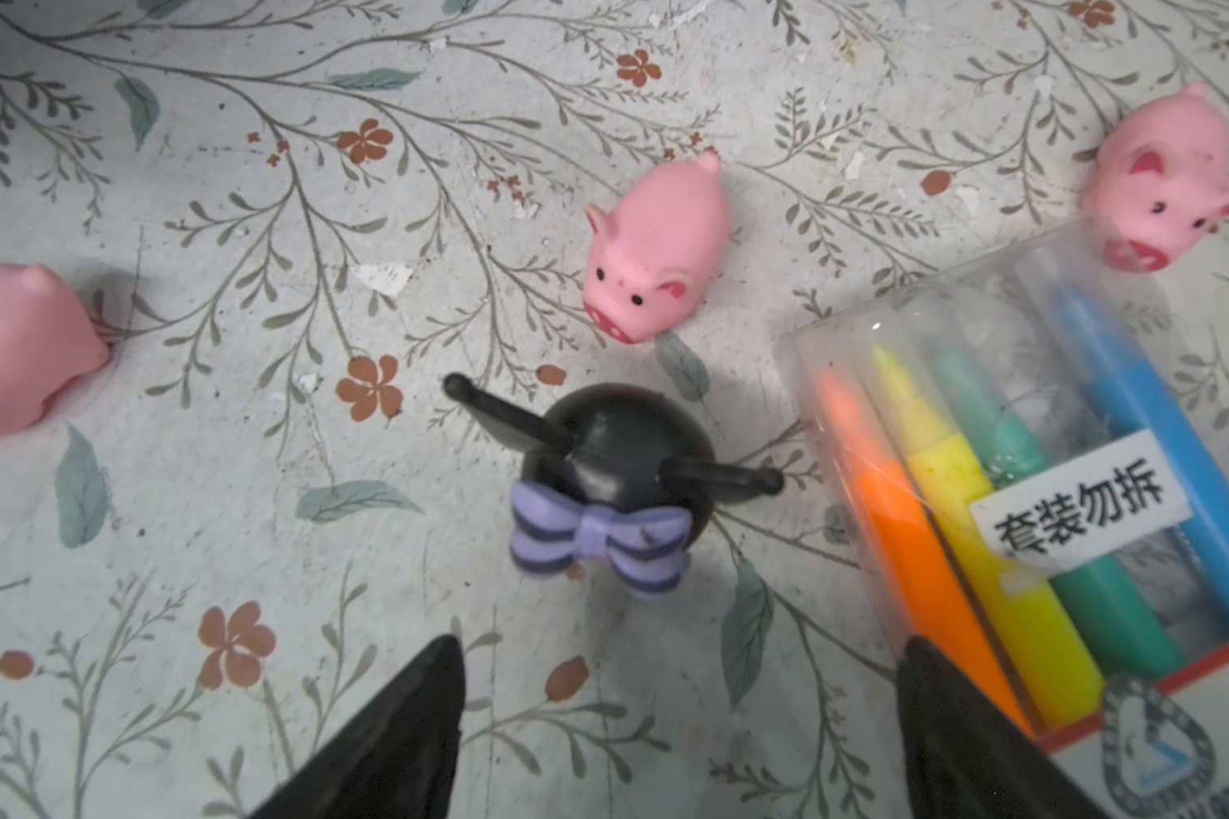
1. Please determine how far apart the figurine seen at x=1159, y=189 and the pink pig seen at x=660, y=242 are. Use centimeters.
13.5 centimetres
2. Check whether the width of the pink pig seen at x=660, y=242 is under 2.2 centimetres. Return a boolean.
false
